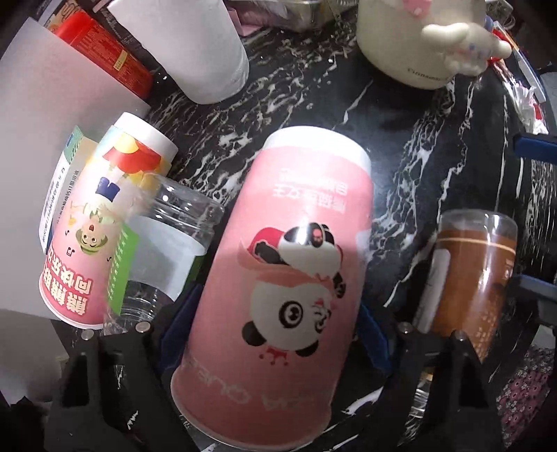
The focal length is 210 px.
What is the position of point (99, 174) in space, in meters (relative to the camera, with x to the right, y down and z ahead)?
(-0.116, -0.033, 0.104)

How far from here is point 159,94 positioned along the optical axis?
0.19 meters

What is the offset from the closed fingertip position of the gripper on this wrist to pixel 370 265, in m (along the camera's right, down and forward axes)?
(0.064, -0.006, 0.000)

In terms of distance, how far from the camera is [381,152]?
13.7 centimetres

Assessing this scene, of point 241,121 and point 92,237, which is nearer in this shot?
point 92,237

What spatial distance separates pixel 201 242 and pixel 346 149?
0.10 m

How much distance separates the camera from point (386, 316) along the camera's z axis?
7.9cm

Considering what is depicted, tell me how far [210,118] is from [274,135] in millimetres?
104

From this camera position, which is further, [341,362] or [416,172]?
[416,172]

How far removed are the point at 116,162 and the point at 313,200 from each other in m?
0.13

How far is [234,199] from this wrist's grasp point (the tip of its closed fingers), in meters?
0.06

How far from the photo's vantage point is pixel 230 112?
0.537ft

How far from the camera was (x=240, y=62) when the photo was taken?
145 millimetres

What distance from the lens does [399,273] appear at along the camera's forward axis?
0.413ft

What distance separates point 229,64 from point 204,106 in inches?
1.95

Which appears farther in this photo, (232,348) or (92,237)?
(92,237)

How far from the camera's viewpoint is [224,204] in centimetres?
15.5

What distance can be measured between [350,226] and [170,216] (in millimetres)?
92

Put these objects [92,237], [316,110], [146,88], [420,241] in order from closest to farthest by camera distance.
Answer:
[92,237] < [420,241] < [316,110] < [146,88]

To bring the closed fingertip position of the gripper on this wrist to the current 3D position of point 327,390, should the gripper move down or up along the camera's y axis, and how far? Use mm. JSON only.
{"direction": "down", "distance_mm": 30}

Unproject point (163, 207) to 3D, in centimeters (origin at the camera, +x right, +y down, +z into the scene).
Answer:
(-6.3, -0.9, 10.8)

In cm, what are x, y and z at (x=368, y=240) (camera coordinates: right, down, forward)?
(4.1, 0.8, 8.7)

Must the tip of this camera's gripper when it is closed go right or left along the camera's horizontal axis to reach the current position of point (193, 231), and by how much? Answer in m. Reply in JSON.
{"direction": "left", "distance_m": 0.047}

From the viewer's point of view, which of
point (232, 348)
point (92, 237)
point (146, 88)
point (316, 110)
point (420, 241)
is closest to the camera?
point (232, 348)

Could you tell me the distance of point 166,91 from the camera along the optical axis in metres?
0.18

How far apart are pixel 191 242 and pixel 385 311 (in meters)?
0.11

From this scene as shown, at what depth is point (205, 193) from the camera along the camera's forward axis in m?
0.16
